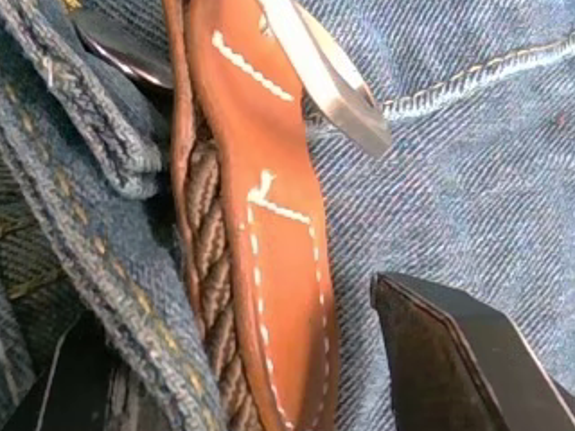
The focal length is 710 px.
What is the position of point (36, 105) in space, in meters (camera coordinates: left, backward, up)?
(0.027, -0.075, 0.012)

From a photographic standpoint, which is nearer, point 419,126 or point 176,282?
point 176,282

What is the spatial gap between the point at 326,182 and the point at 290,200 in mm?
27

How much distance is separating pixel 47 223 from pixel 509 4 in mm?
102

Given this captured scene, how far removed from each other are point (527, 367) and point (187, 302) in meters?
0.04

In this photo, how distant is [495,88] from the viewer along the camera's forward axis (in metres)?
0.13

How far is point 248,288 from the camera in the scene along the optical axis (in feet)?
0.25

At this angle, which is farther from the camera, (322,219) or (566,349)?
(566,349)

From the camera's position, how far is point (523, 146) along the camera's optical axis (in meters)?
0.13

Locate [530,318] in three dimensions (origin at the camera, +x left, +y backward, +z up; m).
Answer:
(-0.041, -0.123, -0.018)

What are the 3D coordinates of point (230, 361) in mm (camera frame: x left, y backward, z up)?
(6, -76, -16)

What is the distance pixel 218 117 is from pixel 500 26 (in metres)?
0.08

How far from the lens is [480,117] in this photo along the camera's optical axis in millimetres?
129

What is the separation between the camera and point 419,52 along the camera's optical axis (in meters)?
0.13

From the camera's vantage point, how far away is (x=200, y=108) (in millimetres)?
80

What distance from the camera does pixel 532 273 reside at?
125 mm

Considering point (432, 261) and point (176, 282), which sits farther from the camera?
point (432, 261)

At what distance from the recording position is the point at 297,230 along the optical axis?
0.281 ft

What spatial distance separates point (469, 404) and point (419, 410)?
0.040 ft

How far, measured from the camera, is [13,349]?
0.08 meters
